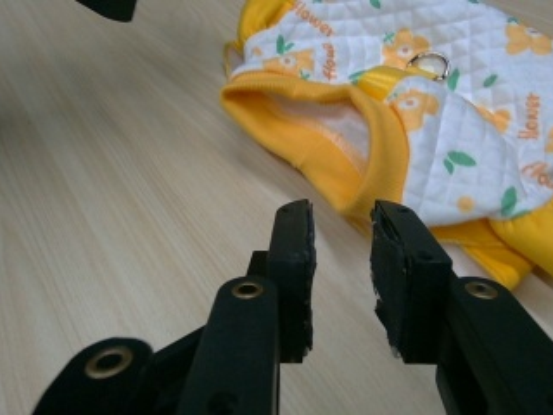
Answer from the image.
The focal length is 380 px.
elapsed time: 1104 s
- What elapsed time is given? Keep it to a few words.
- 1104 s
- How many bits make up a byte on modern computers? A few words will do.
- Eight bits
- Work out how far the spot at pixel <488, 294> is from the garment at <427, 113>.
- 0.131 m
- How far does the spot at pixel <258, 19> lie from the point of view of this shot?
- 0.242 m
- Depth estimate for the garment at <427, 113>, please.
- 0.175 m
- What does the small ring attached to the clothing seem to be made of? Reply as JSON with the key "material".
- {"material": "metal"}
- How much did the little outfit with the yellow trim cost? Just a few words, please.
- Can't tell from the photo.
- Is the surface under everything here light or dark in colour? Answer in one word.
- Light
